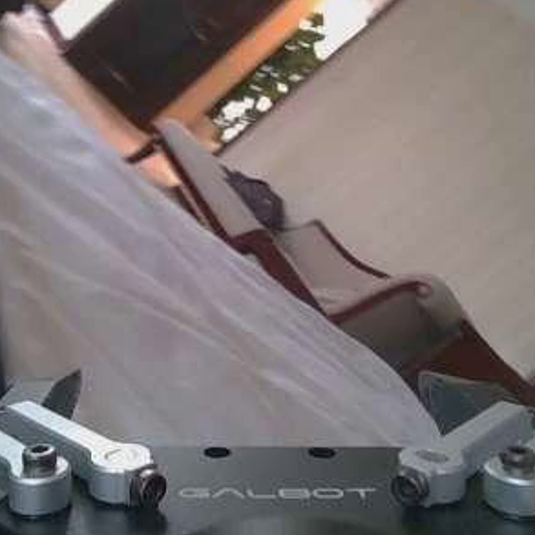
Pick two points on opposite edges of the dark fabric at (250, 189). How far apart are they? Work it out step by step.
Actual span ≈ 46.3 cm
Edges: (231, 170), (284, 223)
Span in pixels = sqrt((284 - 231)^2 + (223 - 170)^2) = 75 px
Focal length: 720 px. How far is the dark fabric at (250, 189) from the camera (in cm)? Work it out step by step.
Depth = focal length * actual span / span in pixels = 720 * 46.3 / 75 = 444.5 cm
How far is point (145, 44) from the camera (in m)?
5.031
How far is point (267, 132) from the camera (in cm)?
469.3
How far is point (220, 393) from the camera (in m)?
0.484
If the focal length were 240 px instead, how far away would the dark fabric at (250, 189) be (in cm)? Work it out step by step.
Depth = focal length * actual span / span in pixels = 240 * 46.3 / 75 = 148.2 cm
